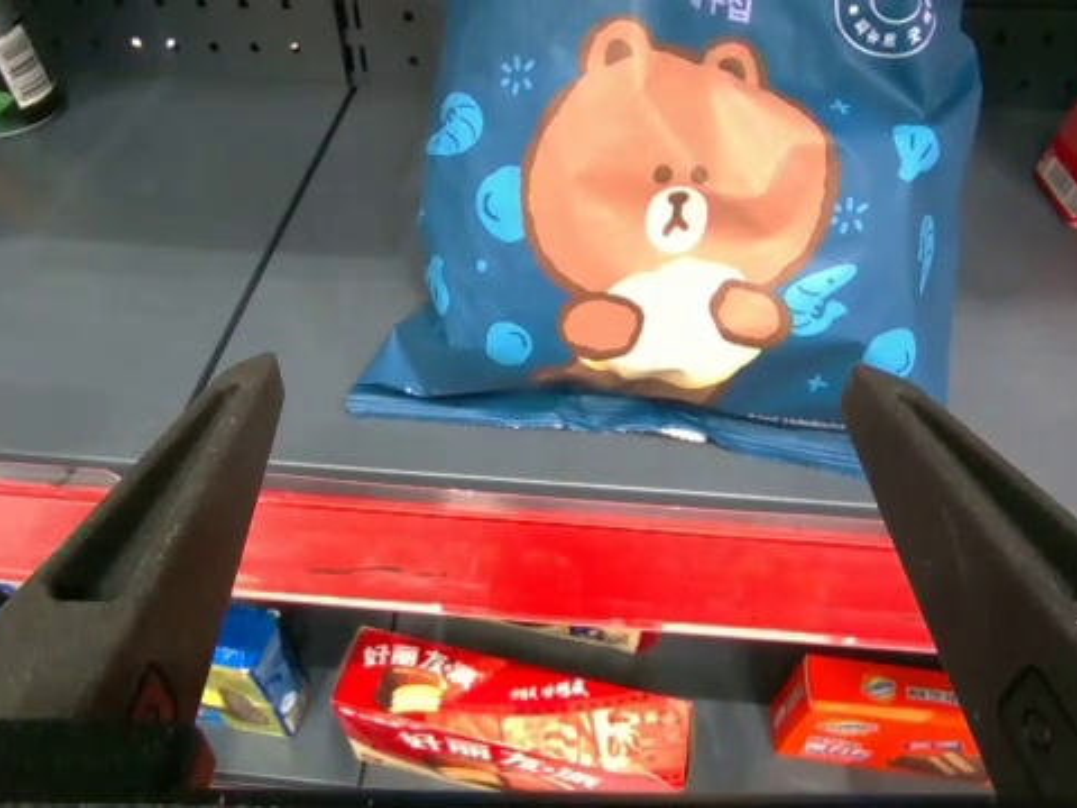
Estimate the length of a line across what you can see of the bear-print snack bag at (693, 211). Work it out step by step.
Actual span ≈ 14.2 cm
Opposite edges: (426, 180), (957, 242)
Span in pixels = √((957 - 426)² + (242 - 180)²) = 535 px
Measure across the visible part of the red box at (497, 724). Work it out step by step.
Actual span ≈ 21.7 cm
Opposite edges: (338, 688), (686, 768)
Span in pixels = √((686 - 338)² + (768 - 688)²) = 357 px
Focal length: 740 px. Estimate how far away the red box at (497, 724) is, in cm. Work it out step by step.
Distance = focal length × actual span / span in pixels = 740 × 21.7 / 357 = 45.0 cm
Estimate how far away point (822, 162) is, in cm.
17.4
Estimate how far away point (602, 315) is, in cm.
18.7
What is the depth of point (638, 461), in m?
0.22
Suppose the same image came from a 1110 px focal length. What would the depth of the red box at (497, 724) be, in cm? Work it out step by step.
Distance = focal length × actual span / span in pixels = 1110 × 21.7 / 357 = 67.5 cm
